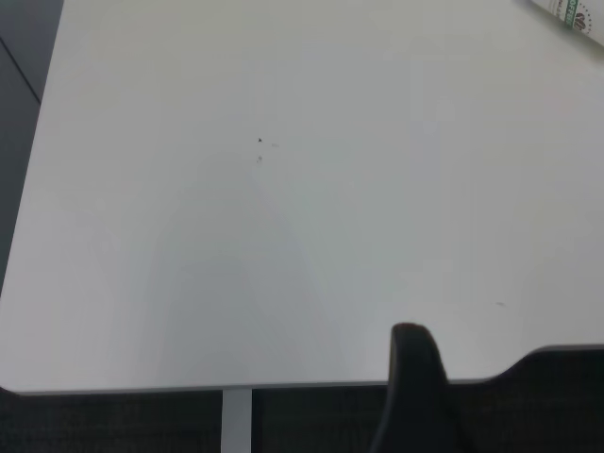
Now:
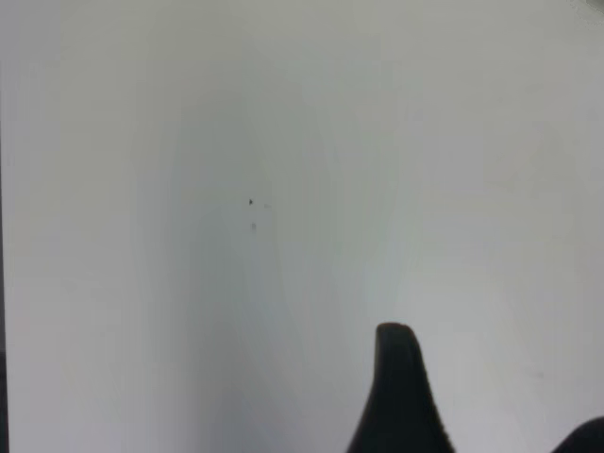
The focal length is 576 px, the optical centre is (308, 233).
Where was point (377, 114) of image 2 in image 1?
[378, 90]
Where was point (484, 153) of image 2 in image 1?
[466, 129]
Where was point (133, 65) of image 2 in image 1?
[177, 29]
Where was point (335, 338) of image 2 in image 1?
[320, 256]
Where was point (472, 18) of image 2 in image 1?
[465, 32]
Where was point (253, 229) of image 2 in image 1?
[259, 162]
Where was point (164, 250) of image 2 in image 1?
[178, 169]
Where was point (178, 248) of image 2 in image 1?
[191, 169]
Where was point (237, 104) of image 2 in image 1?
[261, 68]
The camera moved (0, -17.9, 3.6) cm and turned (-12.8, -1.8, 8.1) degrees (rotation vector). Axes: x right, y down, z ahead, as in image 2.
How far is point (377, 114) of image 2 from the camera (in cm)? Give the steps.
Match in image 1: (378, 90)
Lens distortion: small
Without the rotation = (378, 90) rotated by (12.8, 1.8, -8.1) degrees = (371, -69)
Disparity in y = -69 - 114 = -183 px
Pixels from centre = -69 - 233 = -302 px
Depth = (focal length * move down - pixels from centre * move ahead) / disparity = (576 * (-17.9) - (-302) * 3.6) / (-183) = (-10310.4 - (-1087.2)) / (-183) = -9223.2 / (-183) = 50.4 cm
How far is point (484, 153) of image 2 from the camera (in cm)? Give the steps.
Match in image 1: (466, 129)
Lens distortion: small
Without the rotation = (466, 129) rotated by (12.8, 1.8, -8.1) degrees = (471, -38)
Disparity in y = -38 - 153 = -191 px
Pixels from centre = -38 - 233 = -271 px
Depth = (focal length * move down - pixels from centre * move ahead) / disparity = (576 * (-17.9) - (-271) * 3.6) / (-191) = (-10310.4 - (-975.6)) / (-191) = -9334.8 / (-191) = 48.9 cm
